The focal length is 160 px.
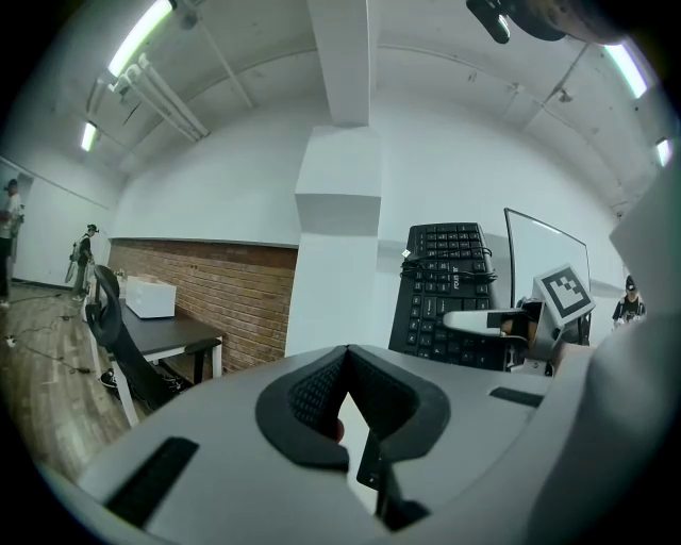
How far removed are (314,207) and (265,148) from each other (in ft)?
3.10

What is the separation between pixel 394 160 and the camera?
914mm

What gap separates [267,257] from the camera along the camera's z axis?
42.63 inches

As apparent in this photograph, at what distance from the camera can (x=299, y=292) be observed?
0.82m

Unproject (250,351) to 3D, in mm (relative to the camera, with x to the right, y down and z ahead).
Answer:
(-668, 595, 993)

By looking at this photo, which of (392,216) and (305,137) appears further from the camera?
(305,137)

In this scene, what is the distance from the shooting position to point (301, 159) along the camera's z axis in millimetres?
1027

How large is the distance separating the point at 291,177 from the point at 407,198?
789 mm

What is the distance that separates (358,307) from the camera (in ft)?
2.53

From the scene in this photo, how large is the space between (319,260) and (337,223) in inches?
8.44

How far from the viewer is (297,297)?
2.668 ft

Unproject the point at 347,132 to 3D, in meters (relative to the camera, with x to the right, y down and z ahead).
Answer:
(0.026, -0.808, 0.775)

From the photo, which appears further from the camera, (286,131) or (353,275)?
(286,131)

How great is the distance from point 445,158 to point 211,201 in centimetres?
185.9

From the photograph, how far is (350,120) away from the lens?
0.75 metres

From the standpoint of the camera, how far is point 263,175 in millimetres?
1041

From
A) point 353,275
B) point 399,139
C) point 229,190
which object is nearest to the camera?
point 353,275
